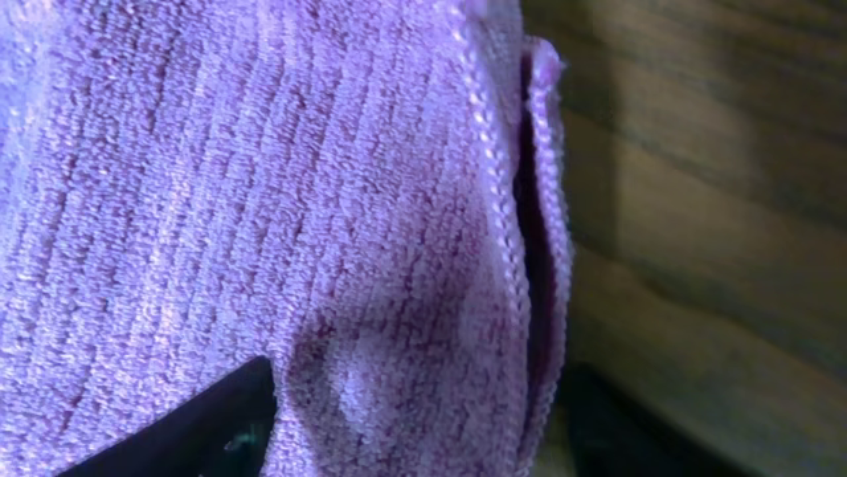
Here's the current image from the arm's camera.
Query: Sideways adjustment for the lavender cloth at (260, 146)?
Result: Roughly 4.0 centimeters to the left for the lavender cloth at (260, 146).
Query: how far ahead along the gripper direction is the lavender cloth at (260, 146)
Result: Looks like 3.4 centimeters.
